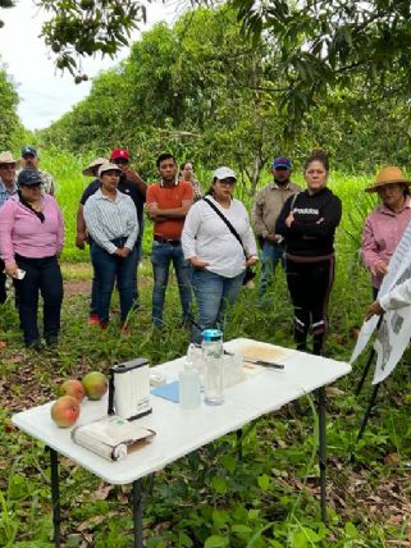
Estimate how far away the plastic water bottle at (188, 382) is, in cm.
224.0
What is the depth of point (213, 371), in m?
2.31
